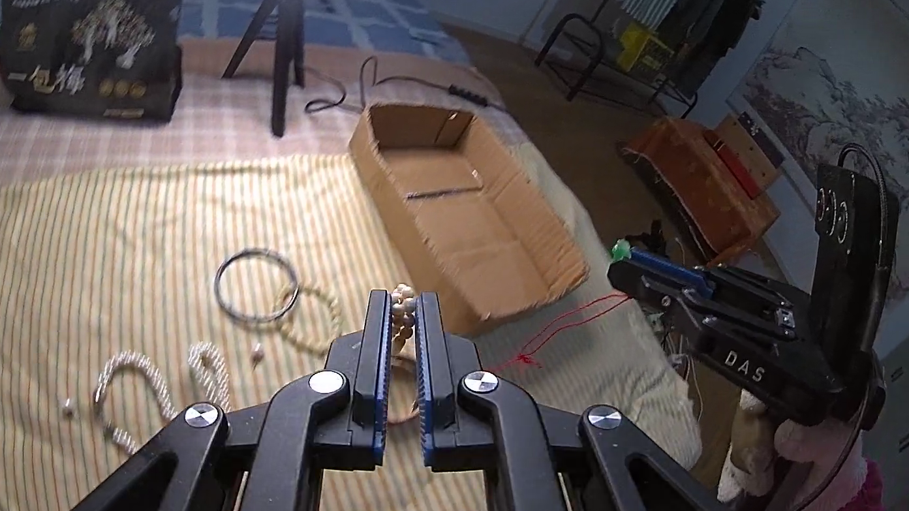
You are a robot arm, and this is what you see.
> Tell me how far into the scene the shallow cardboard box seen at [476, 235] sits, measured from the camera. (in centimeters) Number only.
44.3
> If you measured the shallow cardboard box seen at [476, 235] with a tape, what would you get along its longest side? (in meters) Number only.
0.268
